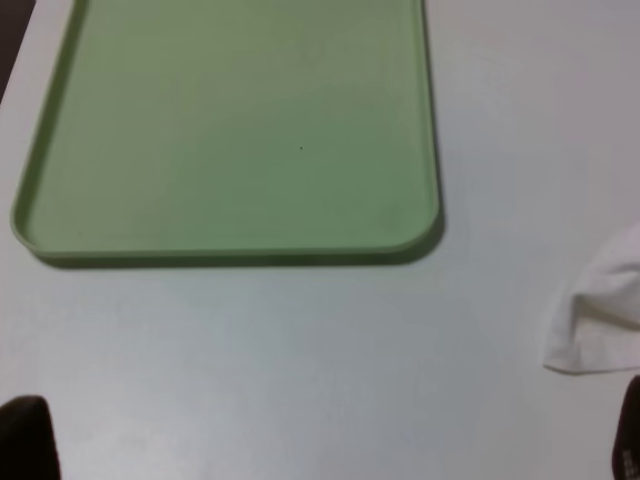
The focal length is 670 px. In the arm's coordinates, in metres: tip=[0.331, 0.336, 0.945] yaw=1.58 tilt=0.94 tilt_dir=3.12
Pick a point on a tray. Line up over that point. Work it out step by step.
Tray: at (226, 134)
Spot straight below the gripper: below the picture
Error right in the picture ≈ -0.045 m
Error up in the picture ≈ 0.250 m
Picture right, in the arm's axes = (cos(yaw), sin(yaw)) = (cos(1.58), sin(1.58)) = (-0.009, 1.000)
Picture up, in the arm's axes = (-sin(yaw), cos(yaw)) = (-1.000, -0.009)
Move = error right × picture right + error up × picture up = -0.045 × (-0.009, 1.000) + 0.250 × (-1.000, -0.009) = (-0.250, -0.047) m
New position = tip + move = (0.331, 0.336) + (-0.250, -0.047) = (0.081, 0.289) m
Distance to move = √((-0.250)² + (-0.047)²) = 0.254 m
Already lined up (within 0.02 m)? 0.254 ≥ 0.02, so no
